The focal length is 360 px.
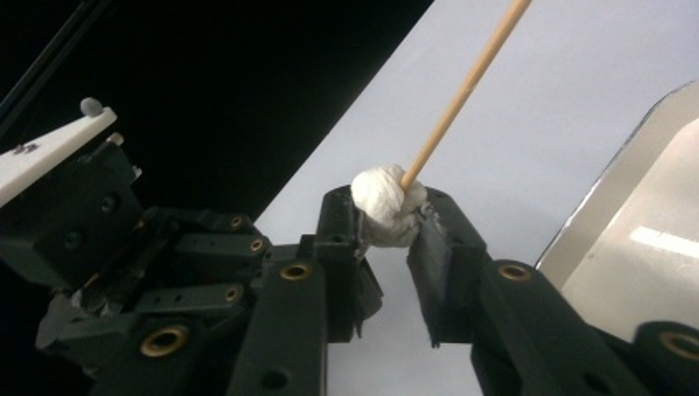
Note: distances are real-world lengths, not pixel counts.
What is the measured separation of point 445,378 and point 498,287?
15.1cm

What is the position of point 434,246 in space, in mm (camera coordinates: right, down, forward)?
(21, 11, 85)

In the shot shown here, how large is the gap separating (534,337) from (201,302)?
10.3 centimetres

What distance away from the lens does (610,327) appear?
0.507 feet

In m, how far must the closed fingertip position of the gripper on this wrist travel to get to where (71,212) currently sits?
0.136

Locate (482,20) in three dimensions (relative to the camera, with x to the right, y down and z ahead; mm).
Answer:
(133, -178, 354)

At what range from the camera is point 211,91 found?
73.5 cm

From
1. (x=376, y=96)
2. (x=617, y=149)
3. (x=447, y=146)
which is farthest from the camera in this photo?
(x=376, y=96)

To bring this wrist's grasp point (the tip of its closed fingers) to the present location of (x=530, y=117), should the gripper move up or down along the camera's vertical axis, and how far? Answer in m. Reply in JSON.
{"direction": "up", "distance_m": 0.065}

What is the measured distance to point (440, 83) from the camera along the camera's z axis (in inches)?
13.56

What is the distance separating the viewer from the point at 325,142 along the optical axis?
44.5 cm

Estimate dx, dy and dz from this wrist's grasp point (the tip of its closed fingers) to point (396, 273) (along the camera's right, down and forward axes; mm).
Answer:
(26, 45, 144)

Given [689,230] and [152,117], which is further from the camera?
[152,117]

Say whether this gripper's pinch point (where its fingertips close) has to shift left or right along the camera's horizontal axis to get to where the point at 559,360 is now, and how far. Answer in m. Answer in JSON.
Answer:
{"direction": "right", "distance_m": 0.021}

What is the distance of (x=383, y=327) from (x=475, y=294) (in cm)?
17.4

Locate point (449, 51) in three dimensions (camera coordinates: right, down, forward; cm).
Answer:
(10.4, -15.1, 36.5)

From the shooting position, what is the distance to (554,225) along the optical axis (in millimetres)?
198

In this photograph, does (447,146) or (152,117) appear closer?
(447,146)

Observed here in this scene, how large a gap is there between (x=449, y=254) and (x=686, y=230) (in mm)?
149

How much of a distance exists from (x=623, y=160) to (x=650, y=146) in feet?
0.052

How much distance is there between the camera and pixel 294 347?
5.3cm

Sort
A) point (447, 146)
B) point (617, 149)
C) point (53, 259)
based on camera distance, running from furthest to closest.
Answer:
point (447, 146) → point (617, 149) → point (53, 259)

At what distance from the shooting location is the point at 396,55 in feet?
1.450

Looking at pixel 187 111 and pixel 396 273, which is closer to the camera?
pixel 396 273

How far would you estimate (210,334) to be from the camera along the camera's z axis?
0.059m

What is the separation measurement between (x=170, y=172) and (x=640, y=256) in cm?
82.9

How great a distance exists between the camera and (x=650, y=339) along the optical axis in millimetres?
58
